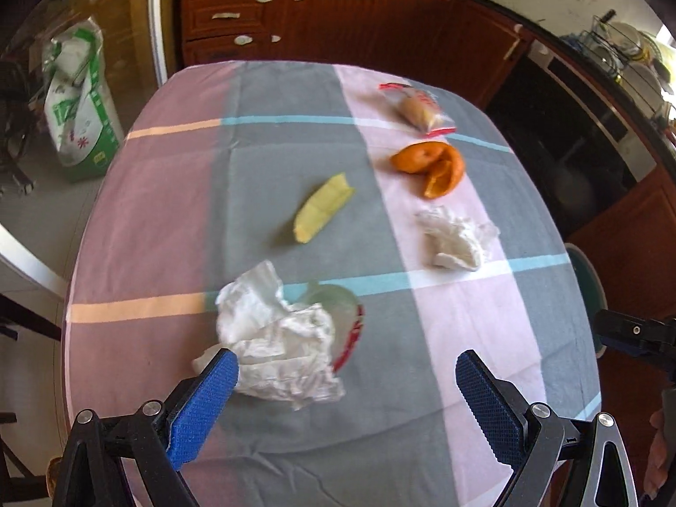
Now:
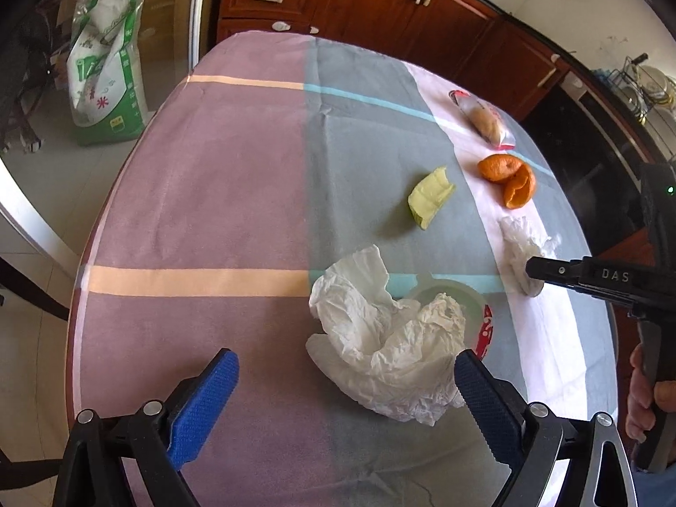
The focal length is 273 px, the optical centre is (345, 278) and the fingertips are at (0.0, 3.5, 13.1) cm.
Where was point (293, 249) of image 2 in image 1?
[194, 277]
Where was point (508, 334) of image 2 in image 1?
[411, 331]
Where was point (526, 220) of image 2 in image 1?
[446, 209]
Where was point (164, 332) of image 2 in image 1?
[117, 346]
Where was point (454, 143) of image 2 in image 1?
[369, 143]
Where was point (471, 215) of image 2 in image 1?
[376, 214]
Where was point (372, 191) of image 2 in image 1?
[265, 213]
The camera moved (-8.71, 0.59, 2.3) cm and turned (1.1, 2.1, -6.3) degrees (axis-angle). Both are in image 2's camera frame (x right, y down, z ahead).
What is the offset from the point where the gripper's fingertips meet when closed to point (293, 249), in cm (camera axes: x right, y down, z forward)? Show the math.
Same point in image 1: (194, 277)
Lens distortion: too large to triangulate
Depth ≈ 15.2 cm
Right of the camera = (x − centre x) × depth ÷ focal length = (293 − 345) × 15.2 ÷ 273 = -2.9 cm
Down from the camera = (y − centre y) × depth ÷ focal length = (249 − 278) × 15.2 ÷ 273 = -1.6 cm
From the fingertips = (right, down, depth) − fingertips = (-2.9, -1.6, 15.2) − (0.0, 3.5, 13.1) = (-2.9, -5.1, 2.1) cm
If I closed now, would that point be between the fingertips? no
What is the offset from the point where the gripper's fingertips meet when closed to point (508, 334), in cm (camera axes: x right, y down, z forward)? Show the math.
Same point in image 1: (411, 331)
Lens distortion: too large to triangulate
Depth ≈ 18.1 cm
Right of the camera ≈ 12.7 cm
Down from the camera ≈ 4.4 cm
From the fingertips = (right, down, depth) − fingertips = (12.7, 4.4, 18.1) − (0.0, 3.5, 13.1) = (12.7, 0.9, 5.0) cm
If I closed now, would that point be between the fingertips? no
